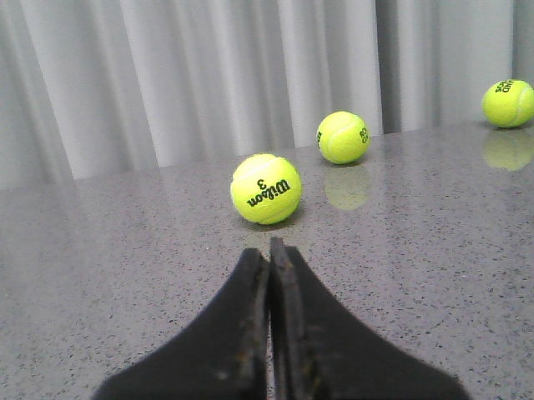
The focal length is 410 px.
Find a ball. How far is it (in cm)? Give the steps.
Location: (265, 187)
Edges: (233, 180), (299, 197)
Size in pixels = √((299 − 233)² + (197 − 180)²) = 68 px
True size ≈ 6.4 cm
Distance = focal length × true size / size in pixels = 410 × 6.4 / 68 = 38.6 cm
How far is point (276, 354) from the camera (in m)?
0.109
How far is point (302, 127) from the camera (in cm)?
66.5
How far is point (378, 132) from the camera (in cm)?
66.7
